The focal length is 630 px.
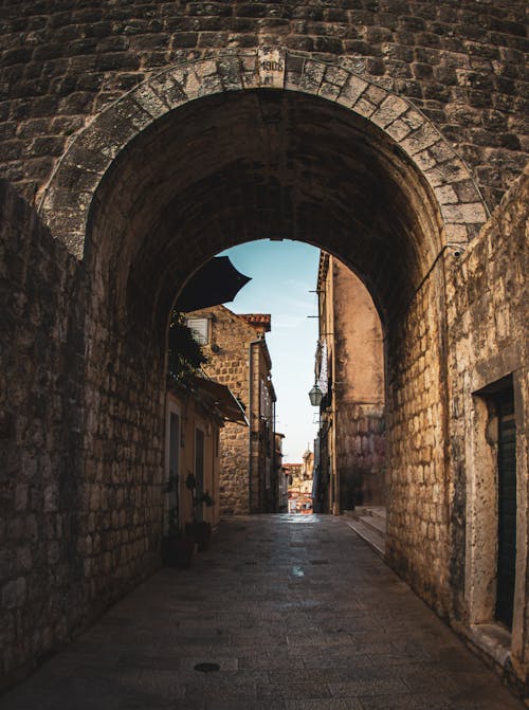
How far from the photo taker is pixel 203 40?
19.4 ft

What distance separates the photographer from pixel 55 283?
4.52m

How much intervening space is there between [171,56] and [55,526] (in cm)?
430

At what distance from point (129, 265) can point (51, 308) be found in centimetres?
213

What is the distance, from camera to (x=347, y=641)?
15.3 feet

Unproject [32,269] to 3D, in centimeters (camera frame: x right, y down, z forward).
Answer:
(-152, -56, 409)

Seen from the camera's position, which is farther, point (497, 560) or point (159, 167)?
point (159, 167)

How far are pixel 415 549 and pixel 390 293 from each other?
319cm

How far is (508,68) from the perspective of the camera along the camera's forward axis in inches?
240

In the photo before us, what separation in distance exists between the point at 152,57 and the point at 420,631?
18.2ft

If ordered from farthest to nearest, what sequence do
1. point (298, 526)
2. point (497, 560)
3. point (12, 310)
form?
point (298, 526)
point (497, 560)
point (12, 310)

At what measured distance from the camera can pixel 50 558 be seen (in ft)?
14.1

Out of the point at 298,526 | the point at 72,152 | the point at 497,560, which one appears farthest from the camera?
the point at 298,526

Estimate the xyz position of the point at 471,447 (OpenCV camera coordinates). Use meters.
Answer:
(1.57, 0.70, 4.73)

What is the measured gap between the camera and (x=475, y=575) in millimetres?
4520

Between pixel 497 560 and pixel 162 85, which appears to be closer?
pixel 497 560

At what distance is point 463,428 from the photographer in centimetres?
493

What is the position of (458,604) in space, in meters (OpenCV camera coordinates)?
(1.48, 1.91, 4.78)

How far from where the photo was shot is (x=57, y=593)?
439 cm

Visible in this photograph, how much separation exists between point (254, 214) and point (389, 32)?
9.86 feet

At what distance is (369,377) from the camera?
1652cm

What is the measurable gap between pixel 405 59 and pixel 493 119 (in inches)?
39.6

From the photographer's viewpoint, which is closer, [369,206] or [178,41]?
[178,41]
